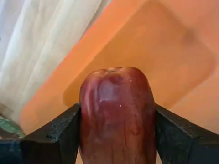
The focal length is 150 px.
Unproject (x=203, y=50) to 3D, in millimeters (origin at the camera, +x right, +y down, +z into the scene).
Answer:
(103, -34, 167)

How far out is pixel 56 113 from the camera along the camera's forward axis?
0.20 meters

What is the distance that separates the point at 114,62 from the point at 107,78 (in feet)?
0.31

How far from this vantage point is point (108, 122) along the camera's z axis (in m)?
0.08

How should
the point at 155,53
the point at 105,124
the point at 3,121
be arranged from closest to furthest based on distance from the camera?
the point at 105,124 → the point at 155,53 → the point at 3,121

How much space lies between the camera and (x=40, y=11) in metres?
0.17

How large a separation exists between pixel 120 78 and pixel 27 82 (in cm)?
16.5

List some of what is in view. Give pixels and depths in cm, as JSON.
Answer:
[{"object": "red apple", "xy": [117, 114], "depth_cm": 8.1}]

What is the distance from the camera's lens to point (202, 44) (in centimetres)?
16.6

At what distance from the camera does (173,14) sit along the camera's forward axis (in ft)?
0.53

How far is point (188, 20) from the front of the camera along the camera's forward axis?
0.530 ft

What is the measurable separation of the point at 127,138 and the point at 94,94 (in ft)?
0.10

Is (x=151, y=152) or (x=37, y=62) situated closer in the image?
(x=151, y=152)

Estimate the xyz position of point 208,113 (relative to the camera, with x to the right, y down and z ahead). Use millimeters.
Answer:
(119, 38, 183)

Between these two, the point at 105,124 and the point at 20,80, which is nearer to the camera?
the point at 105,124

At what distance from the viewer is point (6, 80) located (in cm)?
20.2

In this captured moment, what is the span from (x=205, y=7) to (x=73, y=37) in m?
0.15

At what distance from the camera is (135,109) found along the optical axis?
3.26 inches
